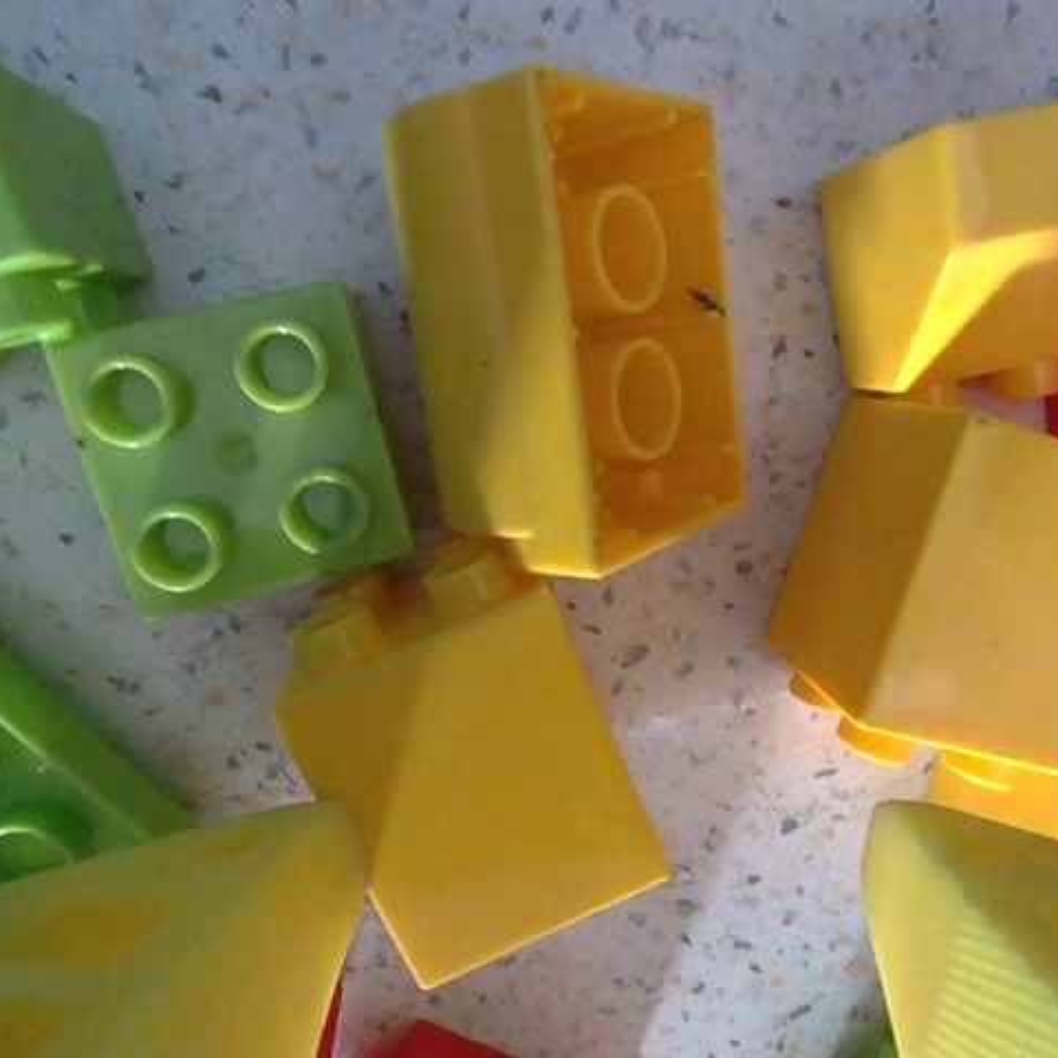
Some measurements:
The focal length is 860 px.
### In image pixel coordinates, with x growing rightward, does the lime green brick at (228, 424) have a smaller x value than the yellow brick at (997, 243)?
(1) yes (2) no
1

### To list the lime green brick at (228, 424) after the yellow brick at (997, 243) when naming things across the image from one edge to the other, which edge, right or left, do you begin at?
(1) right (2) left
1

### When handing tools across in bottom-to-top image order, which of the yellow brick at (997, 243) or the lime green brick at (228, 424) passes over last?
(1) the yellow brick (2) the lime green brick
1

